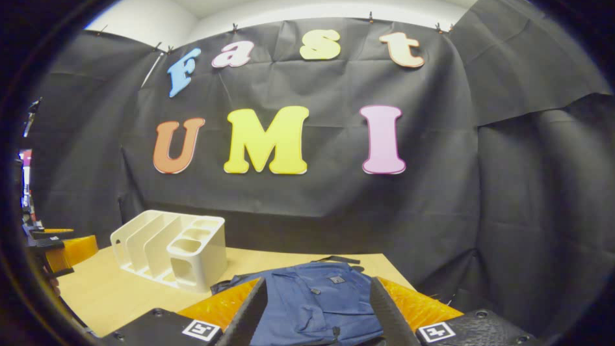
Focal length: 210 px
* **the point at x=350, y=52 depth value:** 835 millimetres
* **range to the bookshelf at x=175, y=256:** 404 millimetres
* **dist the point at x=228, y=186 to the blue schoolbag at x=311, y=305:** 648 millimetres
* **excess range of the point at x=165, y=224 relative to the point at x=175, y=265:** 204 millimetres
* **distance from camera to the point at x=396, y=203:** 738 millimetres
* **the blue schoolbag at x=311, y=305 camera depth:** 297 millimetres
